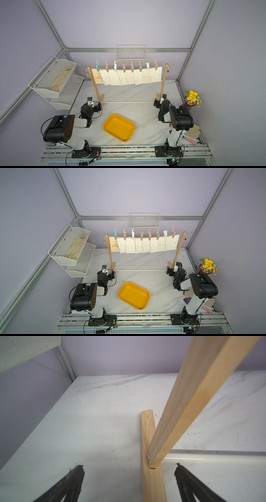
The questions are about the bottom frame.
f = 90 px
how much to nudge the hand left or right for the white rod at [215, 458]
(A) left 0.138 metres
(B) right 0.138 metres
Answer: B
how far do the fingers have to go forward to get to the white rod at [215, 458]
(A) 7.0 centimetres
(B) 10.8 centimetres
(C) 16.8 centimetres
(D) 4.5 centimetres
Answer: D
